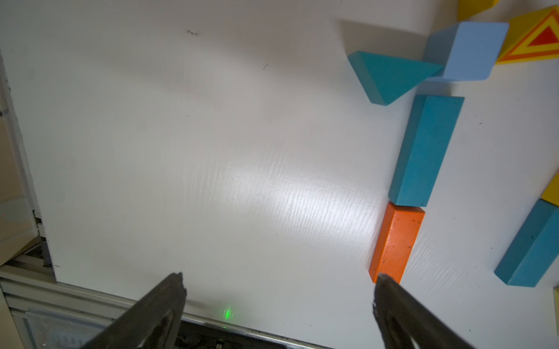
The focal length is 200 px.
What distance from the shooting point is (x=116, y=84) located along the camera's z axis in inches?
6.78

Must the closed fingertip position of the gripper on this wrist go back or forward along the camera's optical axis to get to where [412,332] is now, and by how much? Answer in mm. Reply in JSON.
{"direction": "back", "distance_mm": 28}

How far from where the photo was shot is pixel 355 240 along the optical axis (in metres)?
0.21

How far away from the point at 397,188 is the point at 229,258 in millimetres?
196

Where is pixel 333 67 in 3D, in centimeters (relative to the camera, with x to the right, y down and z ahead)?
(4.4, -8.1, 15.7)

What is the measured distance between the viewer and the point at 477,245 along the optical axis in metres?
0.21

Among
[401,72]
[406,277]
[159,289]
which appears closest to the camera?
[159,289]

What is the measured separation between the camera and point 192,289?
0.846 feet

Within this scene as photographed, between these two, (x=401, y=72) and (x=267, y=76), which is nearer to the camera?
(x=401, y=72)

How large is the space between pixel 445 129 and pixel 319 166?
103 mm

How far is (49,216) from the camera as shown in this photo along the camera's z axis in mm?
229

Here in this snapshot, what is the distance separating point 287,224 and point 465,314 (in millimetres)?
255

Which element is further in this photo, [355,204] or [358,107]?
[355,204]

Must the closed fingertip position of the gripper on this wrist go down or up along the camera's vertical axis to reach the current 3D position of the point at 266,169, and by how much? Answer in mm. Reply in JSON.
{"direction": "up", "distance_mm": 55}

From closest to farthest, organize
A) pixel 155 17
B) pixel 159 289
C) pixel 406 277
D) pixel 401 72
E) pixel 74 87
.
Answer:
pixel 159 289 < pixel 401 72 < pixel 155 17 < pixel 74 87 < pixel 406 277

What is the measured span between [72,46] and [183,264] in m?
0.23

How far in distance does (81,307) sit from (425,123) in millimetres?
476

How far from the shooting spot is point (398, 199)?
0.18m

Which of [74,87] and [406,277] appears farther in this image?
[406,277]

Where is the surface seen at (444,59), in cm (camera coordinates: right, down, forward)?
(11.0, -7.2, 13.0)

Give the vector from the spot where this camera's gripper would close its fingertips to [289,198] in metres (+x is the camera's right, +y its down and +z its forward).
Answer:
(0.010, -0.027, 0.106)

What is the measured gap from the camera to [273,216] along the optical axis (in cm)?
21.1

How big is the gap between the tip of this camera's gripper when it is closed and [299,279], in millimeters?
163

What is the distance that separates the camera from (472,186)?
18.6 centimetres

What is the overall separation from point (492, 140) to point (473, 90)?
0.158 feet

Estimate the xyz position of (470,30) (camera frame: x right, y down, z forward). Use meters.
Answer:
(0.118, -0.083, 0.120)

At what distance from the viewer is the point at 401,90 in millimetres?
134
